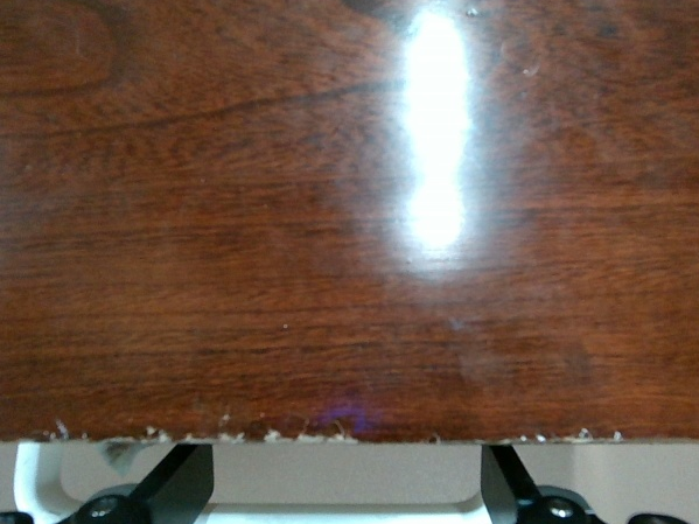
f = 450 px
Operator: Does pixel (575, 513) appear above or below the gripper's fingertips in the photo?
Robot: Below
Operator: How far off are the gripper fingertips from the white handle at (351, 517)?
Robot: Roughly 2.2 cm
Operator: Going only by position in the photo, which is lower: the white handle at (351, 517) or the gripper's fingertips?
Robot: The white handle at (351, 517)
